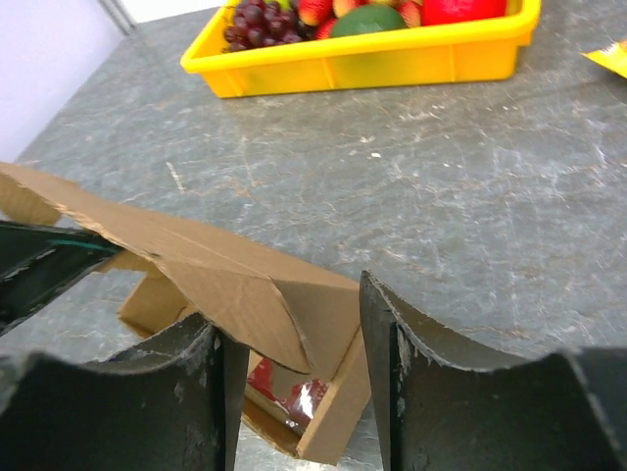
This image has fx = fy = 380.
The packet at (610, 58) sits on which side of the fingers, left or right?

Right, no doubt.

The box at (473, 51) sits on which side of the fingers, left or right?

Right, no doubt.

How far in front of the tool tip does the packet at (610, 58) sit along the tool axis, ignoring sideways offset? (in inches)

Roughly 8.2 in.

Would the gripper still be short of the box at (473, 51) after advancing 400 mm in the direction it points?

No.

